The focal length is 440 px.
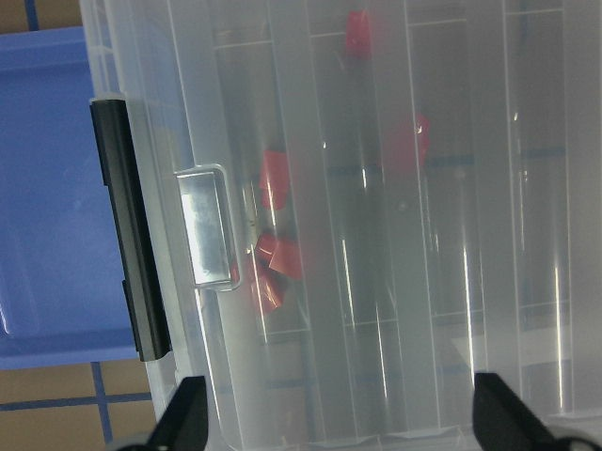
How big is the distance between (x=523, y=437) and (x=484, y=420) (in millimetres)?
26

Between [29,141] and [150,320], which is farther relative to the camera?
[29,141]

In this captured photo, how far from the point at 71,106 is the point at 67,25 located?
0.252 feet

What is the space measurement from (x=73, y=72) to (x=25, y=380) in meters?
0.343

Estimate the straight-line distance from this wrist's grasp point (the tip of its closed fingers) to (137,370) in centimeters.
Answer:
39.9

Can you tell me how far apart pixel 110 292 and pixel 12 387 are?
0.541ft

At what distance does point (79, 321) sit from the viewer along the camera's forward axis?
0.477 meters

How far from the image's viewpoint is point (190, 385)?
0.136m

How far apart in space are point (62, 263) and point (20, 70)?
20.0 centimetres

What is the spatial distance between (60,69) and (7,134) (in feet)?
0.288

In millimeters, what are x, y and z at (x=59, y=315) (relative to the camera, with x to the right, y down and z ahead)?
(-269, 99, 476)

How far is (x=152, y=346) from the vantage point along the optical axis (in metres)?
0.246

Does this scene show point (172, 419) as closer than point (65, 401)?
Yes

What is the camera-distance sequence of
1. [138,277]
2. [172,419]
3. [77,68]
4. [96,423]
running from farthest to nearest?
[96,423] → [77,68] → [138,277] → [172,419]

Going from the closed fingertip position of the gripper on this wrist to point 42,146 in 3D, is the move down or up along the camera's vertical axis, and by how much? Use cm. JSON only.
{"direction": "up", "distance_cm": 13.9}

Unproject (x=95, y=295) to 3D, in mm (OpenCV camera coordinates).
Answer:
(-228, 77, 472)

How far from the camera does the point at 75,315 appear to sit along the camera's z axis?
476mm

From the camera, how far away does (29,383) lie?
490mm

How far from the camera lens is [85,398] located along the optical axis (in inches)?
19.46

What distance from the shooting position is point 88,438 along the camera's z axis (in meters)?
0.503

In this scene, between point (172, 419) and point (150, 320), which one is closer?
point (172, 419)

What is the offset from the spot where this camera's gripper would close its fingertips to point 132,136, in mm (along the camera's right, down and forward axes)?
(-107, -107, 78)

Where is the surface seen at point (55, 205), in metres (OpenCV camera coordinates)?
(-0.262, -0.020, 0.457)

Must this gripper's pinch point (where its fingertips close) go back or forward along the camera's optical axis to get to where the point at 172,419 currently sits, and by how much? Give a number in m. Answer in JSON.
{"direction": "back", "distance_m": 0.043}

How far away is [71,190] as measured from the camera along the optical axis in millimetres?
454

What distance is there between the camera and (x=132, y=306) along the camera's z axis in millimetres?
241

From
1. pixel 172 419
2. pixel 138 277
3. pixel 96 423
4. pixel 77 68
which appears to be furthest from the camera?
pixel 96 423
